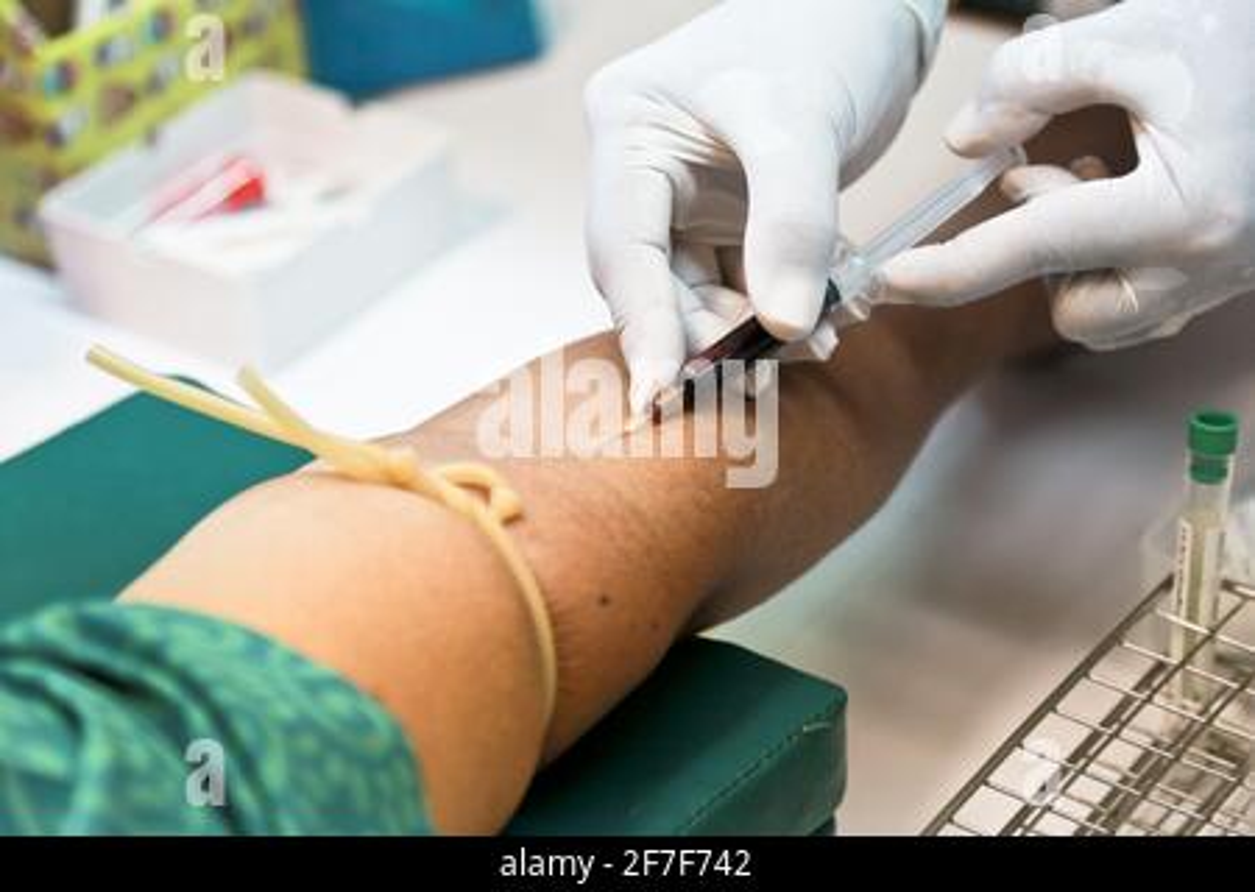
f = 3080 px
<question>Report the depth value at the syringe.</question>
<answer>97.7 cm</answer>
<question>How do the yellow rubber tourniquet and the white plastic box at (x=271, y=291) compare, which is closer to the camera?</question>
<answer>the yellow rubber tourniquet</answer>
